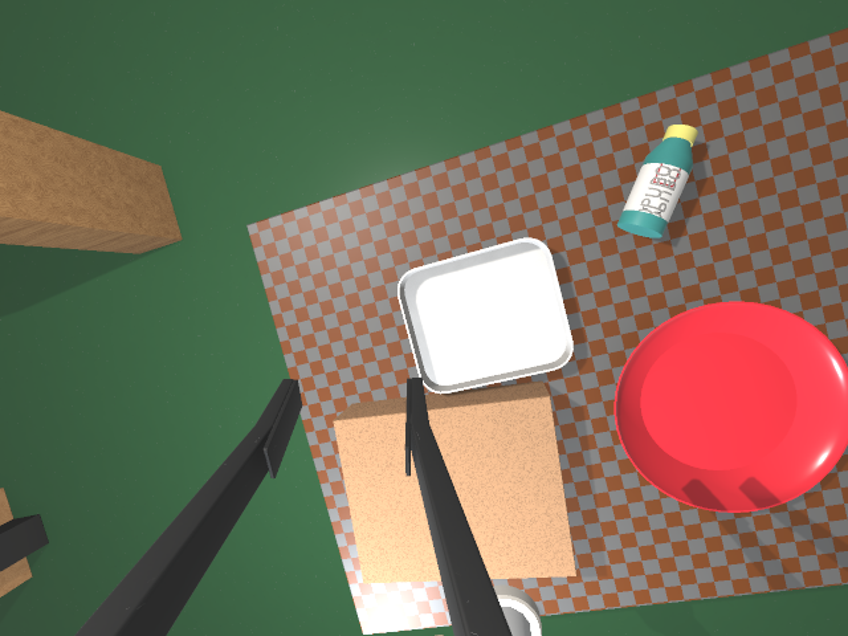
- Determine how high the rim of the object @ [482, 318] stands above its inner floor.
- Approx. 3.0cm
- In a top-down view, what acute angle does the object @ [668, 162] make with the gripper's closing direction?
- Approx. 69 deg
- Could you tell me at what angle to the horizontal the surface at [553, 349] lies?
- Approx. 0 deg
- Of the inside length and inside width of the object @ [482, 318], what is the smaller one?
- Approx. 15.5cm
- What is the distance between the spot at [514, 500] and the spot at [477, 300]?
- Approx. 23.9cm
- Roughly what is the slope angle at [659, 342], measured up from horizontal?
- Approx. 32 deg
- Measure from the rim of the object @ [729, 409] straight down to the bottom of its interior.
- Approx. 2.6cm
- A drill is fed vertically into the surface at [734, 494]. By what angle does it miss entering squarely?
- Approx. 36 deg
